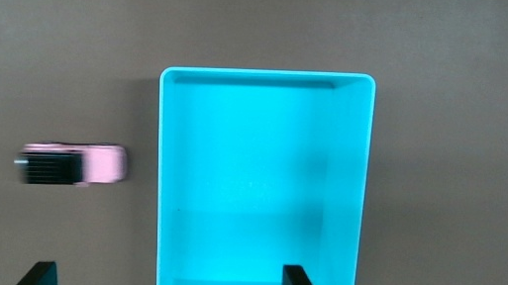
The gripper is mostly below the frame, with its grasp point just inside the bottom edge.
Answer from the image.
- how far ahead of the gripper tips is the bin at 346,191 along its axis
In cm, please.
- about 30.5 cm
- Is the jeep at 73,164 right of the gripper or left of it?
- left
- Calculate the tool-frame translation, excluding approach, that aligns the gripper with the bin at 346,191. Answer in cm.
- 19.7 cm right, 4.9 cm down
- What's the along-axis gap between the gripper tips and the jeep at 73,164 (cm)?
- about 30.2 cm
